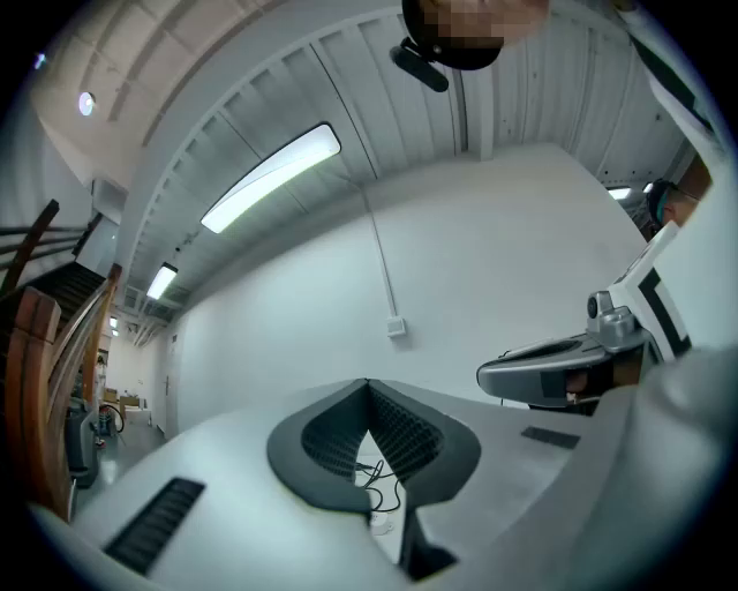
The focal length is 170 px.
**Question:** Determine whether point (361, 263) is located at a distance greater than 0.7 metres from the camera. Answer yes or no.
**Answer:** yes

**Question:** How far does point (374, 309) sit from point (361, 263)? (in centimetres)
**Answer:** They're about 30.9 centimetres apart.

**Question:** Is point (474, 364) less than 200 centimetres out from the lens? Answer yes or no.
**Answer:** yes

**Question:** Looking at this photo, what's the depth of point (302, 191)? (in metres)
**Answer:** Approximately 1.264 metres.

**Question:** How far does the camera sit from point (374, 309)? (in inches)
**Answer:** 35.2 inches, roughly.

